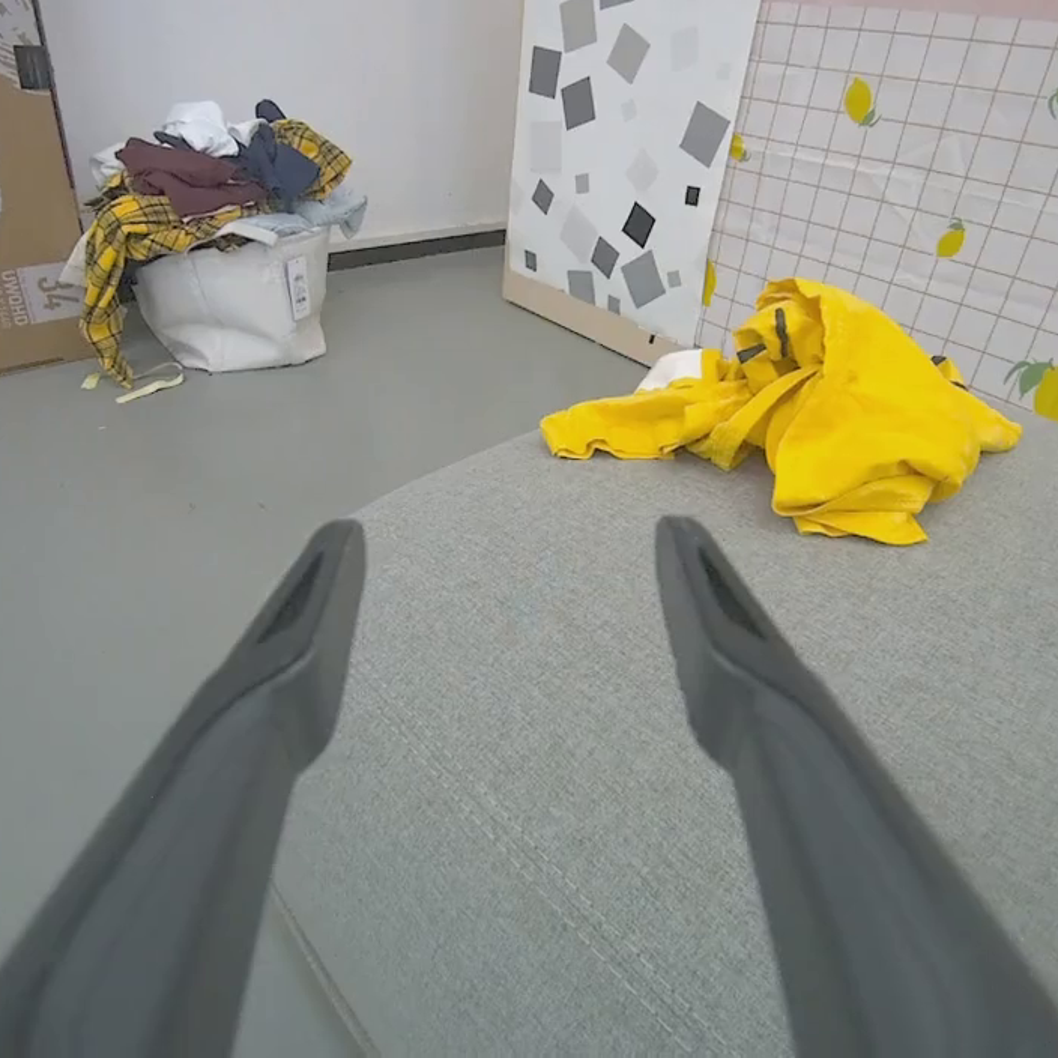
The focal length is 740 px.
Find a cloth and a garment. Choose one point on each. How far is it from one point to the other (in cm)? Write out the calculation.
Cloth: at (833, 399), depth ≈ 36.6 cm
Garment: at (199, 181), depth ≈ 114.3 cm
Difference across the image ≈ 75.4 cm
Depth difference = 114.3 − 36.6 = 77.7 cm
Total distance = √(difference across the image² + depth difference²) = √(75.4² + 77.7²) = 108.3 cm
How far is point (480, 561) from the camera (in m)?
0.356
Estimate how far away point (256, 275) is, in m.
1.253
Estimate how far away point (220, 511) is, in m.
0.999
